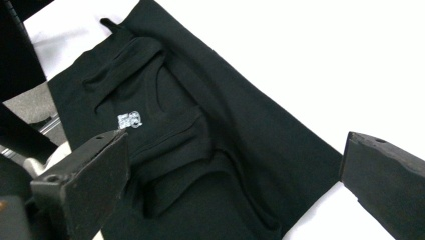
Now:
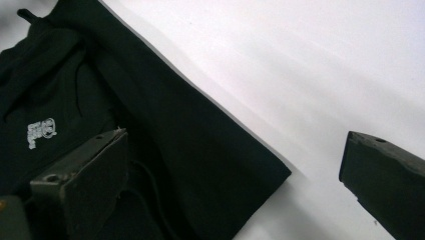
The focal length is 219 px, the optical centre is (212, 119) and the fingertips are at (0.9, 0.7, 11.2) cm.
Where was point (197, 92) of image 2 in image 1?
[269, 98]
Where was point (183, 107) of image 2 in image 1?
[257, 109]
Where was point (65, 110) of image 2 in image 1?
[148, 105]
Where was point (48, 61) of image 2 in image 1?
[135, 64]
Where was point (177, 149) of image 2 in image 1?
[254, 142]
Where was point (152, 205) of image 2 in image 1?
[239, 184]
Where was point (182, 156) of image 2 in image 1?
[258, 148]
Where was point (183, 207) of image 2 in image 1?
[260, 188]
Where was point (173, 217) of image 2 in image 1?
[254, 195]
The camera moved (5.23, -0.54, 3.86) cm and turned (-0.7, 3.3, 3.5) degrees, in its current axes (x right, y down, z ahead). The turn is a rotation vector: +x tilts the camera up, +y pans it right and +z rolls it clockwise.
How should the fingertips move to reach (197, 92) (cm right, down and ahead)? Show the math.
Match in image 1: (269, 98)
Lens distortion: small
With the camera's turn undone = (269, 98) rotated by (0.7, -3.3, -3.5) degrees = (254, 93)
Parallax in x = 254 - 197 = 57 px
Pixels from centre = 254 - 212 = 42 px
Depth = (focal length * move right - pixels from centre * move ahead) / parallax = (219 * 5.23 - 42 * 3.86) / 57 = (1145.37 - 162.12) / 57 = 983.25 / 57 = 17.2 cm
Right of the camera = (x - centre x) * depth / focal length = (197 - 212) * 17.2 / 219 = -1.2 cm
Down from the camera = (y - centre y) * depth / focal length = (92 - 119) * 17.2 / 219 = -2.1 cm
Offset = (right, down, depth) - fingertips = (-1.2, -2.1, 17.2) - (0.9, 0.7, 11.2) = (-2.1, -2.8, 6.0) cm
Would the fingertips close on that exact spot? no
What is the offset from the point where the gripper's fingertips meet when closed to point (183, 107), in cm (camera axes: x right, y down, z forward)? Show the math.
Match in image 1: (257, 109)
Lens distortion: small
With the camera's turn undone = (257, 109) rotated by (0.7, -3.3, -3.5) degrees = (243, 104)
Parallax in x = 243 - 183 = 60 px
Pixels from centre = 243 - 212 = 31 px
Depth = (focal length * move right - pixels from centre * move ahead) / parallax = (219 * 5.23 - 31 * 3.86) / 60 = (1145.37 - 119.66) / 60 = 1025.71 / 60 = 17.1 cm
Right of the camera = (x - centre x) * depth / focal length = (183 - 212) * 17.1 / 219 = -2.3 cm
Down from the camera = (y - centre y) * depth / focal length = (107 - 119) * 17.1 / 219 = -0.9 cm
Offset = (right, down, depth) - fingertips = (-2.3, -0.9, 17.1) - (0.9, 0.7, 11.2) = (-3.2, -1.6, 5.9) cm
Would the fingertips close on that exact spot? no
